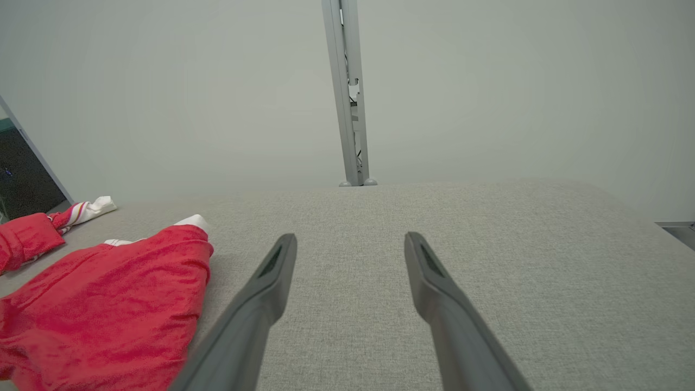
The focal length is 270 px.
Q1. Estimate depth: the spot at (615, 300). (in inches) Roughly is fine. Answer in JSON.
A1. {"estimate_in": 9}

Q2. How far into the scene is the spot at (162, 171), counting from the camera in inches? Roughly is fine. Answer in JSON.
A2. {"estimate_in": 32}

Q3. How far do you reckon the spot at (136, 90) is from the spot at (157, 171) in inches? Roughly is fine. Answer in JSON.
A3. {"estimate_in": 9}

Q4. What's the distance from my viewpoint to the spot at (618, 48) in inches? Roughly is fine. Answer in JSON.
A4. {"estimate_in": 21}

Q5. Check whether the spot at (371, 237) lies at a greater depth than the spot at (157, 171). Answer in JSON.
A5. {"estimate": false}

